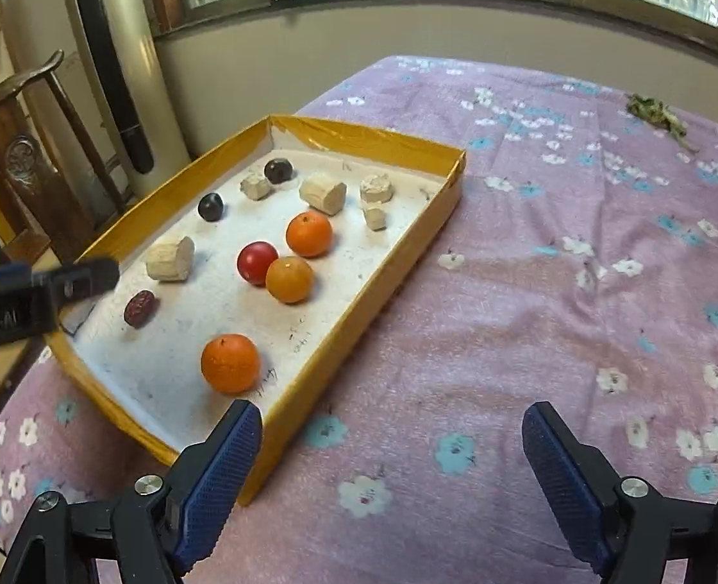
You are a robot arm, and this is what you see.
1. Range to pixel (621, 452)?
166 millimetres
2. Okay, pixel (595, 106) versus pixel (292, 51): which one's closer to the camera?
Pixel (595, 106)
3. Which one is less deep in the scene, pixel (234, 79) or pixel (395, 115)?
Pixel (395, 115)
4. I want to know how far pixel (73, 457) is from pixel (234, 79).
1794 millimetres
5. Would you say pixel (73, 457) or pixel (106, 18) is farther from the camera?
Pixel (106, 18)
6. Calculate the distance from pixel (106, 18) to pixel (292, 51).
881 millimetres
